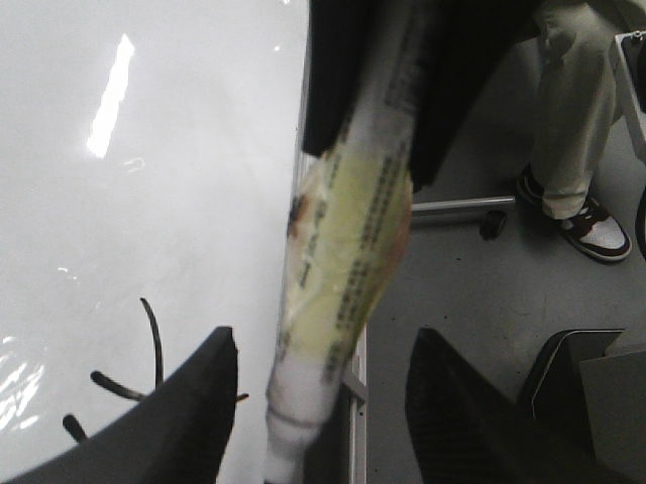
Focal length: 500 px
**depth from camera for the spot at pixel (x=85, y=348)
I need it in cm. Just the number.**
19.5

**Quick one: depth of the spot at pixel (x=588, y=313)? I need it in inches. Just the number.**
42.8

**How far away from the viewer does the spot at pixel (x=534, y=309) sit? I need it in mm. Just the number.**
1113

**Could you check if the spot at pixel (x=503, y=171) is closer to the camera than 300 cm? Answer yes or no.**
yes

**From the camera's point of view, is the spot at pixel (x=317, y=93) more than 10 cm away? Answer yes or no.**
no

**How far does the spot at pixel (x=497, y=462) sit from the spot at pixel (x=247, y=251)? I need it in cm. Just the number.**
20.1

